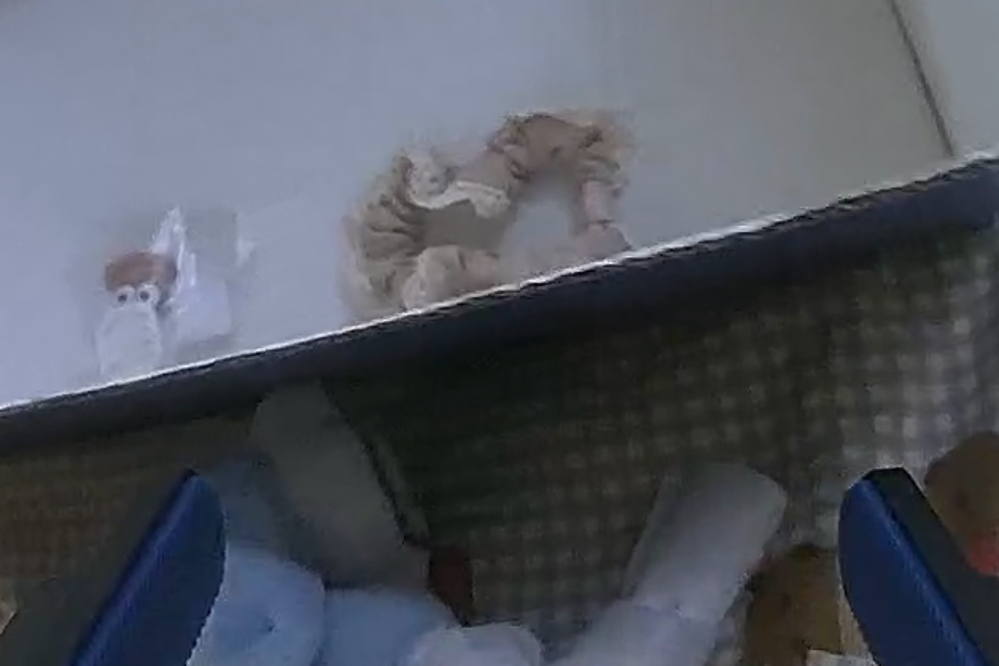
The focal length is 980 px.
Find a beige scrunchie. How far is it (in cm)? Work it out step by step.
Position in the image: (427, 234)
Endpoints: (347, 244), (624, 170)
Span in the image = sqrt((624 - 347)**2 + (244 - 170)**2) = 287 px
Actual span ~ 7.4 cm
Distance = focal length * actual span / span in the image = 980 * 7.4 / 287 = 25.3 cm
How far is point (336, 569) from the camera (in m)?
0.185
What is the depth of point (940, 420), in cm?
18.9
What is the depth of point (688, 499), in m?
0.196
